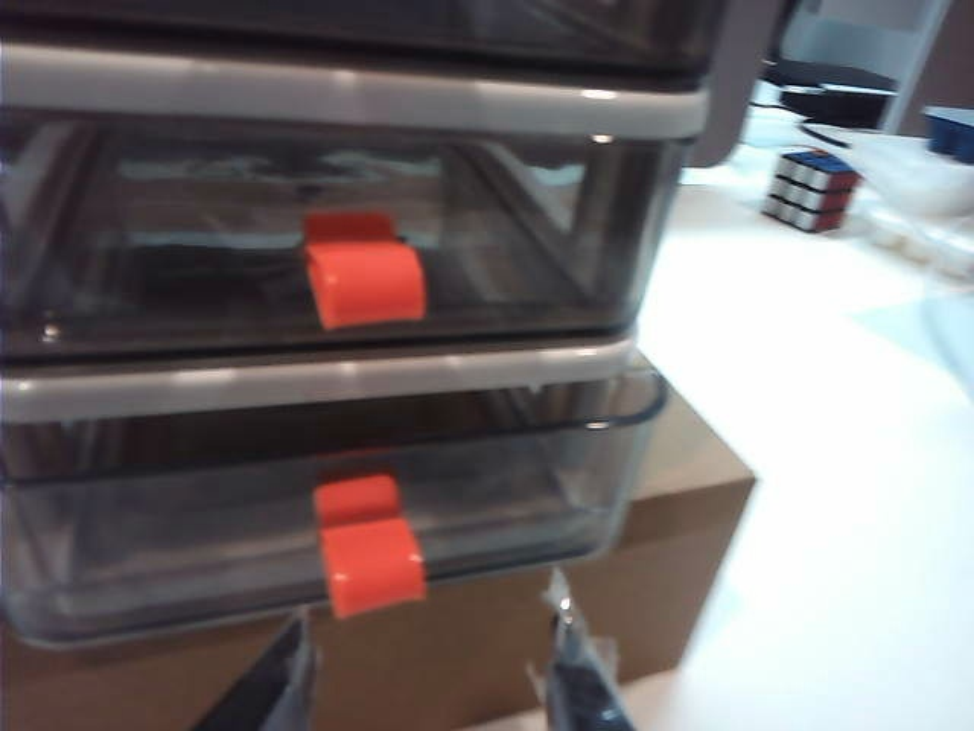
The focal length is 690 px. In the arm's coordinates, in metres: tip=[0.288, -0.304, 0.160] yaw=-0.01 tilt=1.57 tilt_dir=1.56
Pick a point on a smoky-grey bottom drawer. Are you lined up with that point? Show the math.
Smoky-grey bottom drawer: pixel (305, 527)
Going straight down, the gripper lands: below the picture
Error right in the picture ≈ -0.028 m
Error up in the picture ≈ 0.046 m
Picture right, in the arm's axes = (cos(yaw), sin(yaw)) = (cos(-0.01), sin(-0.01)) = (1.000, -0.010)
Picture up, in the arm's axes = (-sin(yaw), cos(yaw)) = (0.010, 1.000)
Move = error right × picture right + error up × picture up = -0.028 × (1.000, -0.010) + 0.046 × (0.010, 1.000) = (-0.028, 0.046) m
Target = tip + move = (0.288, -0.304) + (-0.028, 0.046) = (0.260, -0.258) m
Distance to move = √((-0.028)² + 0.046²) = 0.054 m
Lined up (within 0.02 m)? 0.054 ≥ 0.02, so no
